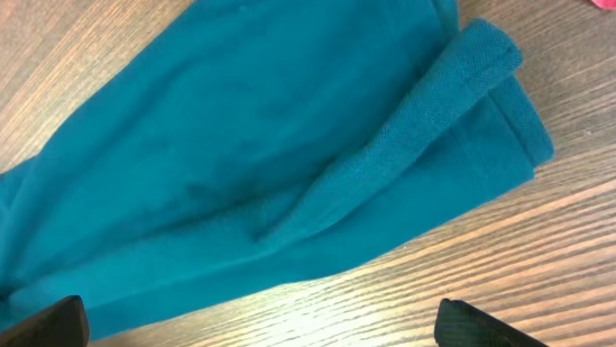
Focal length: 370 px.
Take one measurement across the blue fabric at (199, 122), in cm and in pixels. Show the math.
Physical size ≈ 20.0 cm
Edges: (172, 24), (247, 294)
Size in pixels = √((247 - 172)² + (294 - 24)²) = 280 px
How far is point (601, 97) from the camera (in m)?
0.173
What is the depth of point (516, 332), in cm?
7.2
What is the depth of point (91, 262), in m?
0.327
